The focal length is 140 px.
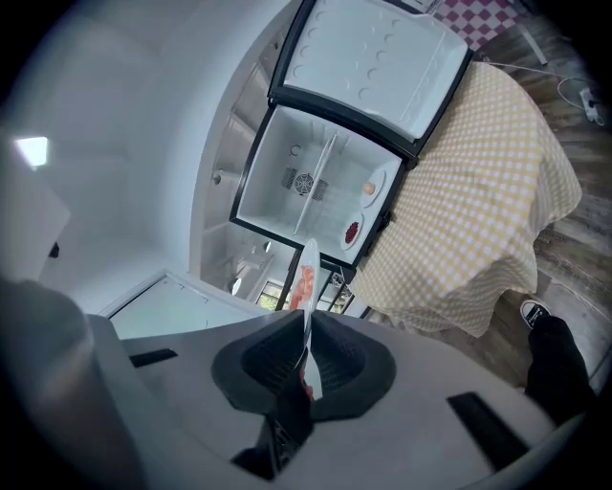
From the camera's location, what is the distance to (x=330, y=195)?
0.610m

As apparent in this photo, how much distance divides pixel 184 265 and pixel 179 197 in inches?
32.91

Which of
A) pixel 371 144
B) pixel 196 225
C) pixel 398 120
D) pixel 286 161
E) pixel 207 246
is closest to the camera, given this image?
pixel 398 120

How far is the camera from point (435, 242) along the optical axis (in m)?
0.237

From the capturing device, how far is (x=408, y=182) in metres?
0.373

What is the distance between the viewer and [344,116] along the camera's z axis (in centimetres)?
29.7

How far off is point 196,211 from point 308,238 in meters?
1.474

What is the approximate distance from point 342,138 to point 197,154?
1.455 metres

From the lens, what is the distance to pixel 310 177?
58.0 centimetres

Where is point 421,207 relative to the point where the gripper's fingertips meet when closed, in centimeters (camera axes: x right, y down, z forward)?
(29.2, -13.9, 19.6)

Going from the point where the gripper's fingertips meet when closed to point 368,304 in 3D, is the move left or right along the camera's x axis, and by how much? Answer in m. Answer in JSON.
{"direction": "right", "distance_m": 0.191}

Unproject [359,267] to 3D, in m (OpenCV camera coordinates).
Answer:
(0.203, 0.102, 0.544)

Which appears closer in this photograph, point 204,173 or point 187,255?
point 204,173

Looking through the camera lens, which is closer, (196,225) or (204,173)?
(204,173)

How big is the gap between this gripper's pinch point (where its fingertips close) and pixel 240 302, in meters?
1.674

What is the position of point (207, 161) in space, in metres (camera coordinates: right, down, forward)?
(-1.000, -0.802, 1.169)

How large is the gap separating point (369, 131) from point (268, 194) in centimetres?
44.0

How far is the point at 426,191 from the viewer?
0.958 ft

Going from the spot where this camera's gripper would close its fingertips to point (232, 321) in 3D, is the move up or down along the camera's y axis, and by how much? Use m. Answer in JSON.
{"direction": "down", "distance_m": 0.766}

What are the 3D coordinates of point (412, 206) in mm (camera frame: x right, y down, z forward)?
(286, -96, 337)

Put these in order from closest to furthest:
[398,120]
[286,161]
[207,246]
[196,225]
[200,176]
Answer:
1. [398,120]
2. [286,161]
3. [200,176]
4. [196,225]
5. [207,246]

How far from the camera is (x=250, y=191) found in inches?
17.40

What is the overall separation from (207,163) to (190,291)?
4.582 ft

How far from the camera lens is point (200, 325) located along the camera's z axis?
1087 mm

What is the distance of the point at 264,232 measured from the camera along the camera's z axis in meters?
0.454

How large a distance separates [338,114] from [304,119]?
11.4cm

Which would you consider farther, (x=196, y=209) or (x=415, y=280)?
(x=196, y=209)
